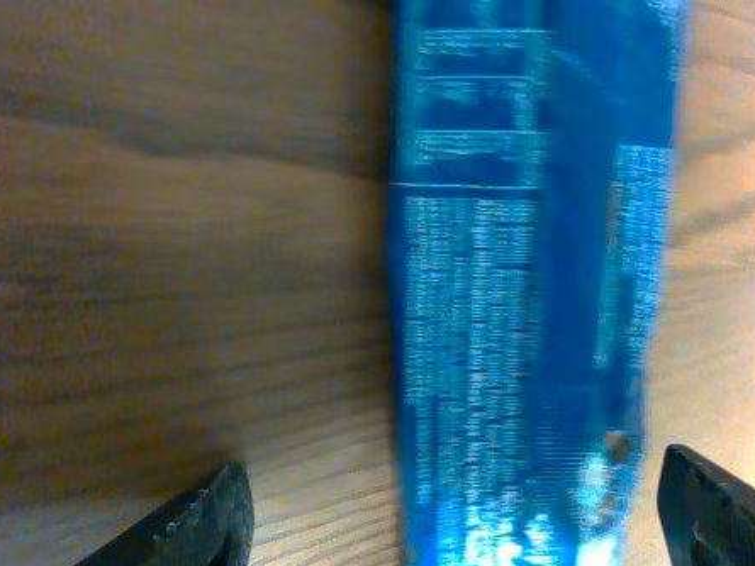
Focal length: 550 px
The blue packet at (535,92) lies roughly 71 mm from the fingertips.
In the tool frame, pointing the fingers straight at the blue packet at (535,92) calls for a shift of 16 mm right and 65 mm up.
